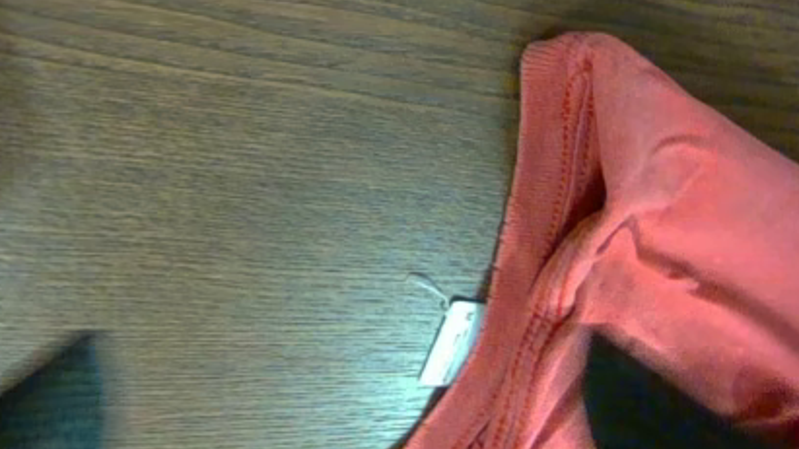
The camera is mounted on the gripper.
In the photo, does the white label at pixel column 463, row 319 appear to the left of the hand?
No

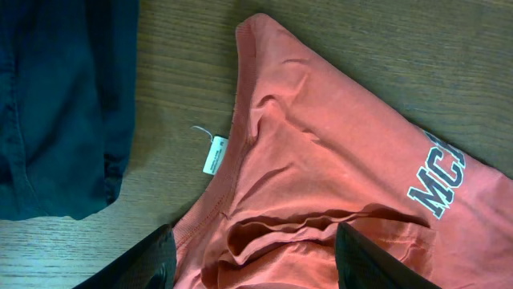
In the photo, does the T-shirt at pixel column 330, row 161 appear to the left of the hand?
No

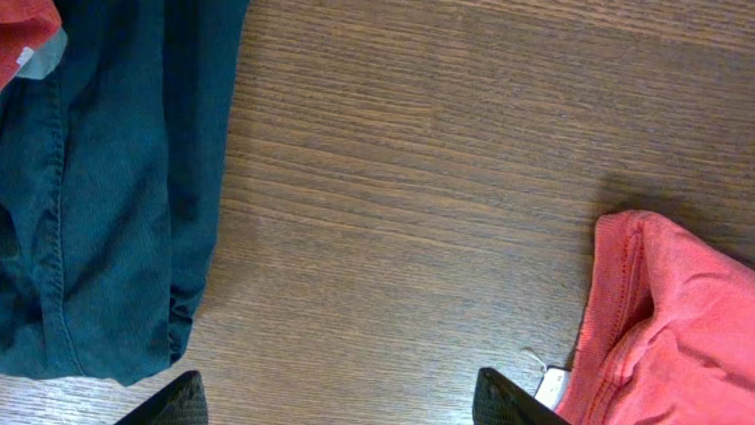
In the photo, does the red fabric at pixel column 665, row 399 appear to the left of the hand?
No

